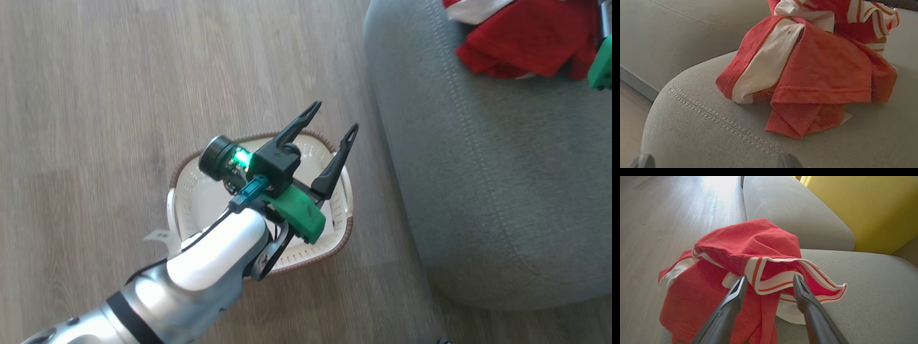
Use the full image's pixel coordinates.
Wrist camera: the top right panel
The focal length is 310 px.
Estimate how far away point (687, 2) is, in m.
0.763
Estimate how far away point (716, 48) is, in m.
0.726
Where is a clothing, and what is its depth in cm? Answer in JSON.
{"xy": [814, 54], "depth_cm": 33.1}
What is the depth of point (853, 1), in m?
0.341
